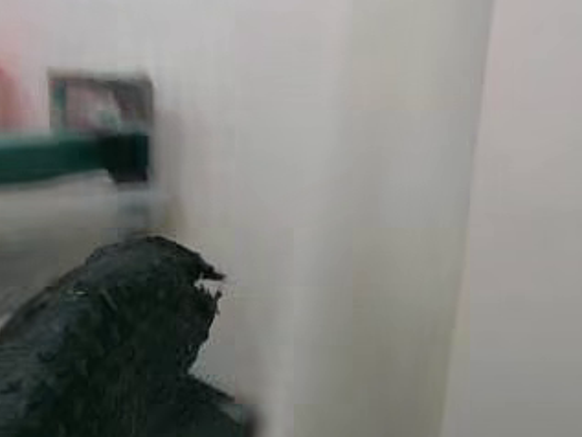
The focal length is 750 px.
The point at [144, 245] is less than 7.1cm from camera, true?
No.
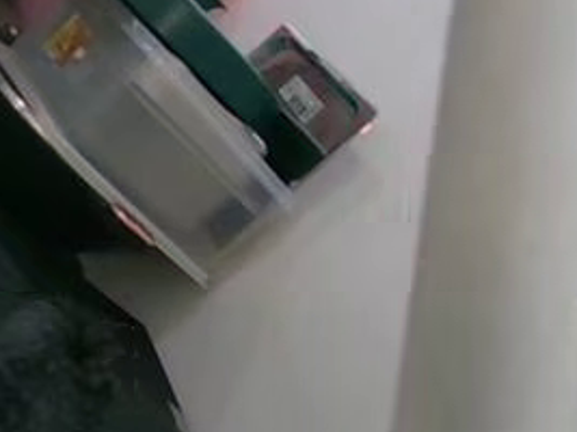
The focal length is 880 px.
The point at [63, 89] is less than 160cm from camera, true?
Yes.
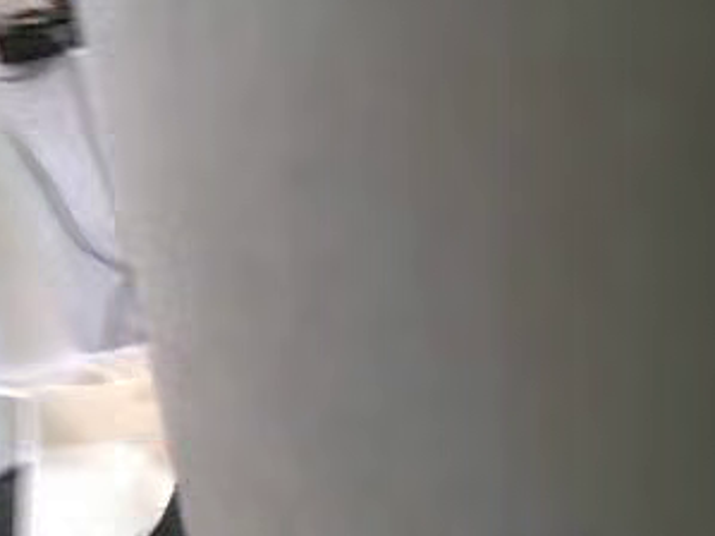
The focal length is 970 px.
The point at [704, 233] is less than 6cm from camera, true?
Yes.
